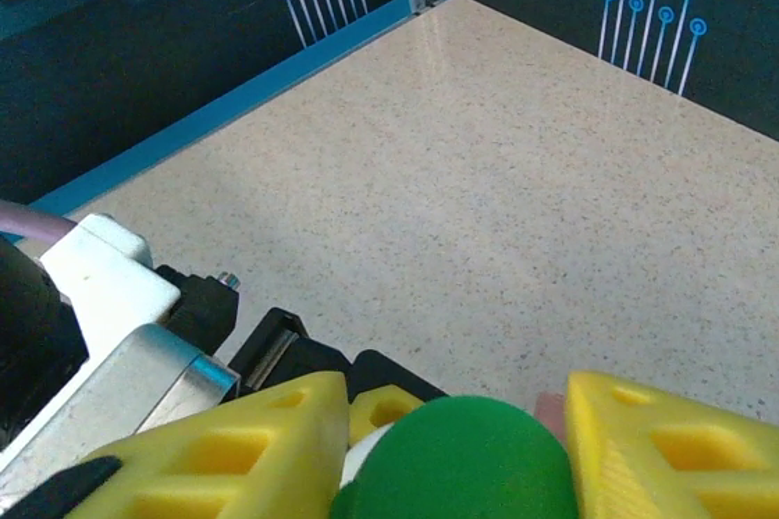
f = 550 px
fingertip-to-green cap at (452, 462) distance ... 15 millimeters
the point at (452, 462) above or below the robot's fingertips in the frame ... below
